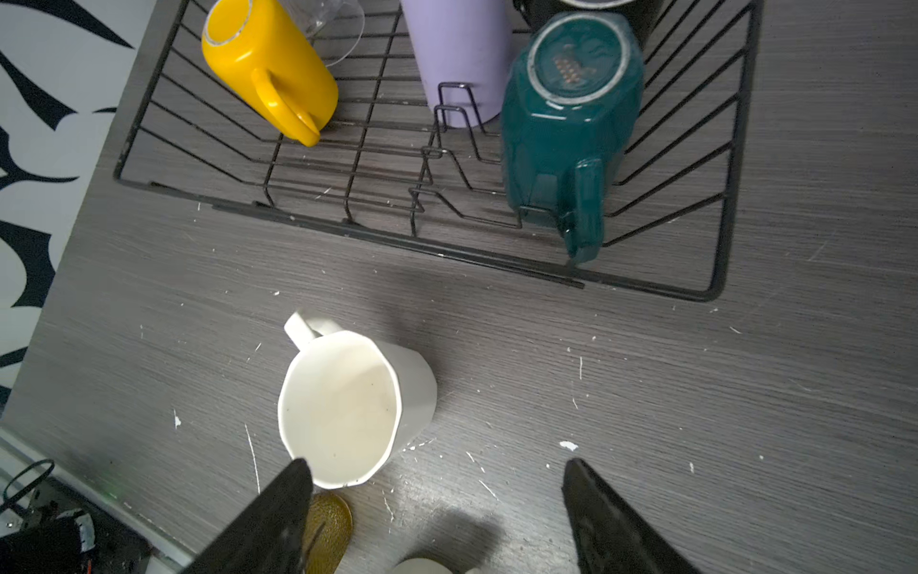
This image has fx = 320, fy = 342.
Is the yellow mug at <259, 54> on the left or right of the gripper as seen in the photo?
I'm going with left.
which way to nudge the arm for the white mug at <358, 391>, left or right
The white mug at <358, 391>? left.
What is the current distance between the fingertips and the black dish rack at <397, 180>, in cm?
I'd put it at 27.1 cm.
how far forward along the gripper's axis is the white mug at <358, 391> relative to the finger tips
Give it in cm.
14.0 cm ahead.
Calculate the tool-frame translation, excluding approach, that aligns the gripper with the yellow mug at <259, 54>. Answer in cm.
To line the gripper up with the yellow mug at <259, 54> in its own frame, it should move 15.0 cm to the left and 13.0 cm up.
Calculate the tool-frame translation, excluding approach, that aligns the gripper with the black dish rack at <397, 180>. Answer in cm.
Shift 4.7 cm to the left and 3.6 cm up.
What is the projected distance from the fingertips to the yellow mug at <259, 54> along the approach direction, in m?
Around 0.249 m to go.
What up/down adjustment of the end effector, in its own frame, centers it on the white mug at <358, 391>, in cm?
The TCP, moving up or down in the end effector's frame to center on the white mug at <358, 391>, needs to go 10.2 cm down.
